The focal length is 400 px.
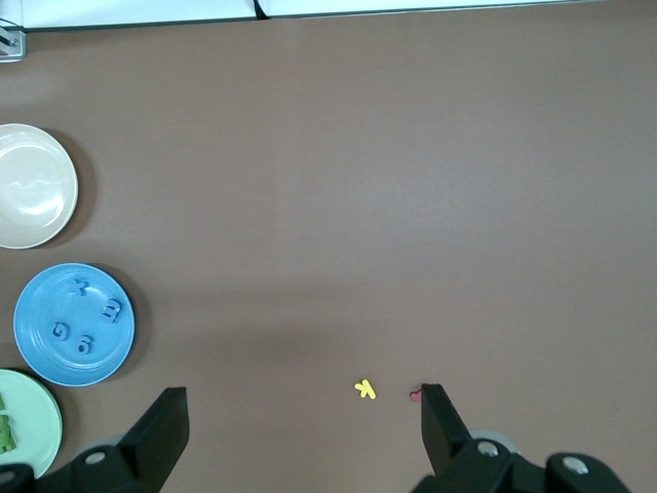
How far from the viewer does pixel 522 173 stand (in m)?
0.609

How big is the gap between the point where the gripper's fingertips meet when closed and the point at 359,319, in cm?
47.2

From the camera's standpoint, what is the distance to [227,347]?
0.641m

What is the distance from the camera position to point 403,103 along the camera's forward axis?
0.616 m

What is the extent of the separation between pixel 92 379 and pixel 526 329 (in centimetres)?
68.9

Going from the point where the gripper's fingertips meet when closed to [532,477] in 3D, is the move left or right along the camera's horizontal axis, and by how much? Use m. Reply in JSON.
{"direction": "right", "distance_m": 0.062}

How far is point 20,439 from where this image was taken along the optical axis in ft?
2.138

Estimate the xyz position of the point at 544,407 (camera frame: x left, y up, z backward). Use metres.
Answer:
(-0.335, -0.249, -0.616)

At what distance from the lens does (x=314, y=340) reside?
63.4 centimetres

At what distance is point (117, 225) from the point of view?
645mm

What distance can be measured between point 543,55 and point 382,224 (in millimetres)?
356

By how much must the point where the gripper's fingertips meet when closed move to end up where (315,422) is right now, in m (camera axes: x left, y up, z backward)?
(0.014, -0.221, -0.473)

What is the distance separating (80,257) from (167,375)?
242mm

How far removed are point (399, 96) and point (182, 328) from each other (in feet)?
1.663

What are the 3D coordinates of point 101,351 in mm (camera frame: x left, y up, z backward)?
(375, -169, -643)

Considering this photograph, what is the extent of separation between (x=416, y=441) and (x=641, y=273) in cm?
43.4

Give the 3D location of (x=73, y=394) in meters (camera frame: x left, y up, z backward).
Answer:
(0.430, -0.245, -0.657)

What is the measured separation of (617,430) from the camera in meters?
0.611

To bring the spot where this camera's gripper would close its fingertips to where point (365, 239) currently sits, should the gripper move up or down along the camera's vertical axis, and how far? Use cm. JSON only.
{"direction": "up", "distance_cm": 7.3}

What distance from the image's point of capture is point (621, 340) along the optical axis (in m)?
0.607

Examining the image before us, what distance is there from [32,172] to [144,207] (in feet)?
0.637

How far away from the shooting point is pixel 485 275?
0.617m
